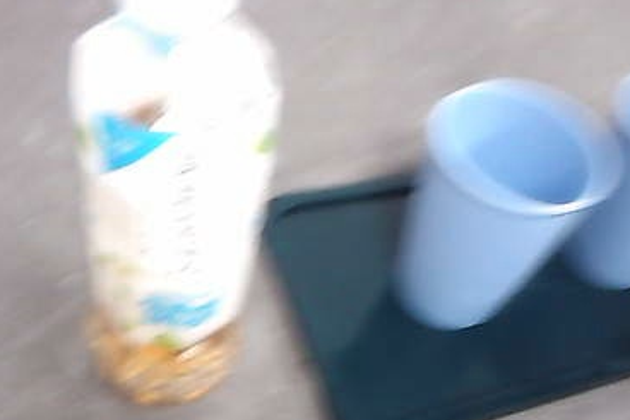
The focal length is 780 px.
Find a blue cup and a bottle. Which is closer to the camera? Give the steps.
Blue cup: pixel (523, 162), depth ≈ 40.5 cm
Bottle: pixel (177, 93), depth ≈ 22.9 cm
Comparison: 22.9 < 40.5
Answer: bottle
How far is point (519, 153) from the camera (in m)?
0.404
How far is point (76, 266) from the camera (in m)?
0.406
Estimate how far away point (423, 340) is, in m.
0.419
